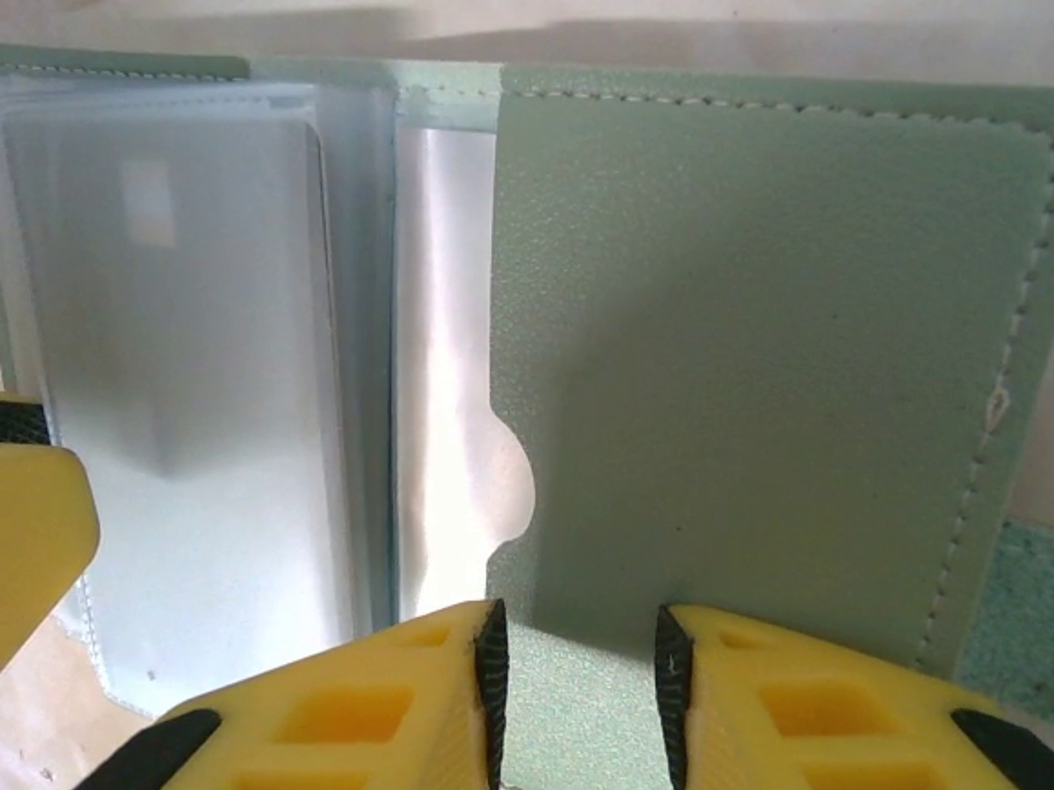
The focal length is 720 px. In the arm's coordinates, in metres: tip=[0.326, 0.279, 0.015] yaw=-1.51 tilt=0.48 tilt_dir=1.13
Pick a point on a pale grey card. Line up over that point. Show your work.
Pale grey card: pixel (173, 303)
Where the gripper would land: (587, 635)
Error right in the picture ≈ -0.056 m
Error up in the picture ≈ 0.042 m
Picture right, in the arm's axes = (cos(yaw), sin(yaw)) = (cos(-1.51), sin(-1.51)) = (0.061, -0.998)
Picture up, in the arm's axes = (-sin(yaw), cos(yaw)) = (0.998, 0.061)
Move = error right × picture right + error up × picture up = -0.056 × (0.061, -0.998) + 0.042 × (0.998, 0.061) = (0.038, 0.058) m
Goal = tip + move = (0.326, 0.279) + (0.038, 0.058) = (0.364, 0.337) m
Length of the move = √(0.038² + 0.058²) = 0.069 m
Lined up before moving (within 0.02 m)? 0.069 ≥ 0.02, so no
